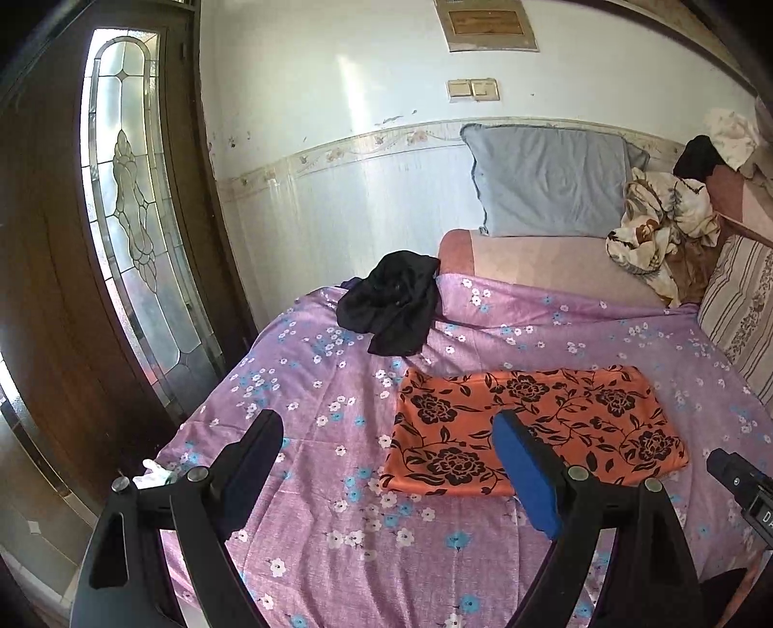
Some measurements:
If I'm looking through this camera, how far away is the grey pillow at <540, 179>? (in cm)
It's roughly 70.2 cm from the lens.

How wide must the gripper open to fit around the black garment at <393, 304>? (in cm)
Something like 22.9 cm.

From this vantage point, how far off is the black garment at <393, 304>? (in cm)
The camera is 75.7 cm from the black garment at <393, 304>.

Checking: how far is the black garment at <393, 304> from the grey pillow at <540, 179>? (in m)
Around 0.581 m, point to point.

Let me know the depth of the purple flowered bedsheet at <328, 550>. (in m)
About 0.284 m from the camera.

